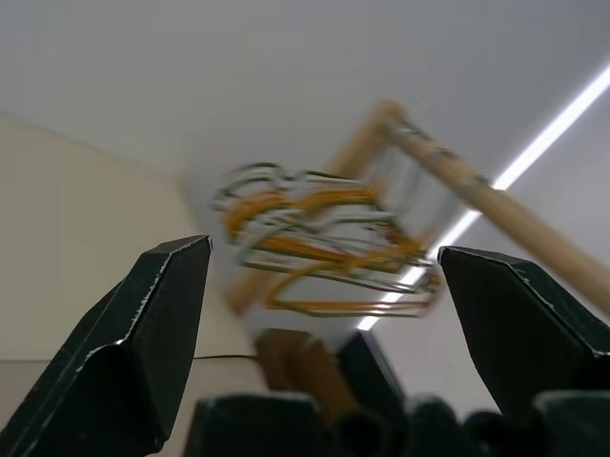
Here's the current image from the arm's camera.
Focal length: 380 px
**How far from the camera would you say the spot at (x=132, y=273) is?
[a] 4.5in
[b] 2.8in
[c] 1.8in
[d] 7.2in**
b

**Distance of the spot at (x=560, y=327) from the lens?
[a] 4.9in
[b] 3.5in
[c] 7.0in
[d] 2.5in**
d

**Camera distance of the spot at (x=157, y=276)?
[a] 1.5in
[b] 2.8in**
b

**Tell me the distance from the viewpoint to the spot at (x=168, y=265).
[a] 1.9in
[b] 4.6in
[c] 2.9in
[d] 1.2in**
c

**Measure the spot at (x=132, y=273) to the spot at (x=485, y=369), straight line.
[a] 3.0in
[b] 0.8in
[c] 1.3in
[d] 2.0in**
a

**Need depth of the spot at (x=485, y=369) from the camera.
[a] 3.2in
[b] 5.0in**
a

**What's the camera depth reading for the spot at (x=143, y=338)?
[a] 2.4in
[b] 1.2in
[c] 0.6in**
a

